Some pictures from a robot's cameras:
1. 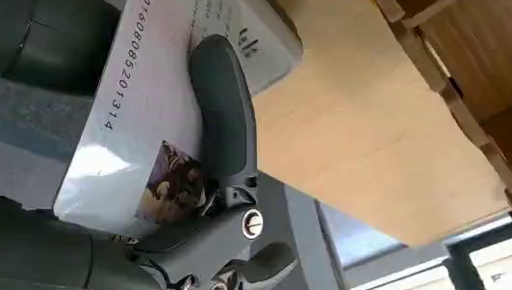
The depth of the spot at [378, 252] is 3257 millimetres.
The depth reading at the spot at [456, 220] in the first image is 531 millimetres.
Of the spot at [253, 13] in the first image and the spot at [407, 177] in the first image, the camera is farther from the spot at [407, 177] in the first image.
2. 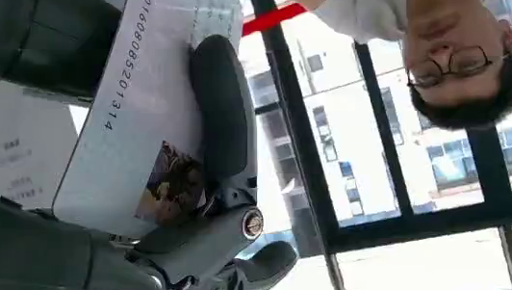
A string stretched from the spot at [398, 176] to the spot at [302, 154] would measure 801 millimetres.
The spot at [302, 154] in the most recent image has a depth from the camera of 3609 millimetres.
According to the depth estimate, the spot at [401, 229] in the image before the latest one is 516 millimetres from the camera.
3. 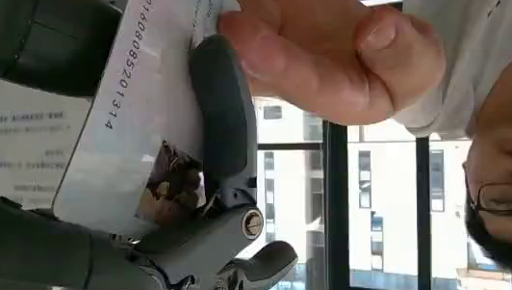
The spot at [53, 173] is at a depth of 3143 millimetres.
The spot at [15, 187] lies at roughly 3311 millimetres from the camera.
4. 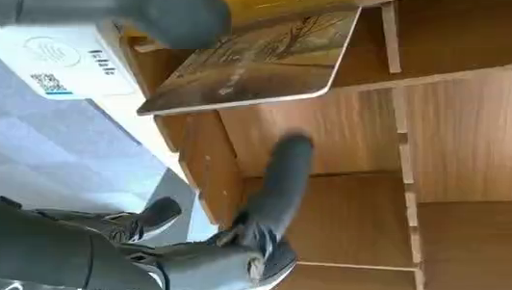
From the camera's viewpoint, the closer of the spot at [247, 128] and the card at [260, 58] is the card at [260, 58].
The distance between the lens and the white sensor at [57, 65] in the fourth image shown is 238 millimetres.
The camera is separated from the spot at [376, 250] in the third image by 3473 millimetres.
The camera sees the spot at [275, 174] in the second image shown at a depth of 3808 millimetres.
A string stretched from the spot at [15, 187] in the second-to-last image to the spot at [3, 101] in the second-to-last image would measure 754 millimetres.
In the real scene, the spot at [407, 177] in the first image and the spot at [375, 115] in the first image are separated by 125 millimetres, point to point.
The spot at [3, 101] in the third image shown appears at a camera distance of 3416 millimetres.
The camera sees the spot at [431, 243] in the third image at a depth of 3319 millimetres.
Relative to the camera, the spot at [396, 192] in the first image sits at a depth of 415 millimetres.
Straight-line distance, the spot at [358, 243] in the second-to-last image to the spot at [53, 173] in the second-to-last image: 2533 millimetres.
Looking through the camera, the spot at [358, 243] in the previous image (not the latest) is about 3532 millimetres away.
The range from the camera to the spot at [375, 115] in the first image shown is 289 millimetres.
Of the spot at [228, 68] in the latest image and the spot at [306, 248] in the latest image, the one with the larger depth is the spot at [306, 248] in the latest image.
